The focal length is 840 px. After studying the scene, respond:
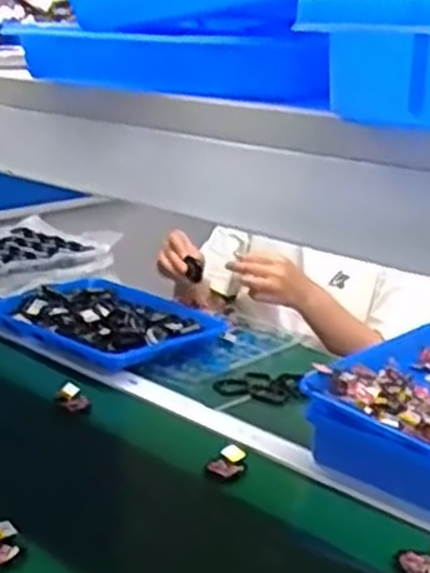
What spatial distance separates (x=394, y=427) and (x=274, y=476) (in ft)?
0.456

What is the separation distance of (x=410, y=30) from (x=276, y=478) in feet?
2.156

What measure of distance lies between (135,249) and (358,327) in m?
0.713

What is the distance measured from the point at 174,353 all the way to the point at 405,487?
1.331ft

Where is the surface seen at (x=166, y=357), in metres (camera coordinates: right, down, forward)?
(-0.065, 0.096, 1.120)

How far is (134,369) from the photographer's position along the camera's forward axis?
108.5cm

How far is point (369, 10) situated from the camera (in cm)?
29.4

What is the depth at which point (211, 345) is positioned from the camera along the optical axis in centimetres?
117.1

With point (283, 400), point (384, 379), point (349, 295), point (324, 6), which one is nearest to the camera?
point (324, 6)

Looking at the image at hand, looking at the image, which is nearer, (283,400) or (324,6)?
(324,6)

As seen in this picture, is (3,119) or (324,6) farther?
(3,119)

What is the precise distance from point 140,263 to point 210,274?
1.652ft

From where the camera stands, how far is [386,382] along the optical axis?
91.3 centimetres

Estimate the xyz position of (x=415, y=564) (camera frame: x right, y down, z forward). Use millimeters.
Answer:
(175, 243, 730)

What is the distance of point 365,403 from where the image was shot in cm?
86.3

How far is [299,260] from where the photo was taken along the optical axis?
52.14 inches

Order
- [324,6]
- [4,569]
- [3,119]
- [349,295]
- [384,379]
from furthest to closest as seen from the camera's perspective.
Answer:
[349,295], [384,379], [4,569], [3,119], [324,6]

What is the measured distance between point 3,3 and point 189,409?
1.681 ft

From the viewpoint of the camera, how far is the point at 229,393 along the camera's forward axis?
42.00 inches

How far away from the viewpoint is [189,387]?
3.599ft

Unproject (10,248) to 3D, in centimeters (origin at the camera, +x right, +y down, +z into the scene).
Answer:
(-36.2, -6.6, 147.2)

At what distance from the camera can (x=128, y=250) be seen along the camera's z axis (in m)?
1.867
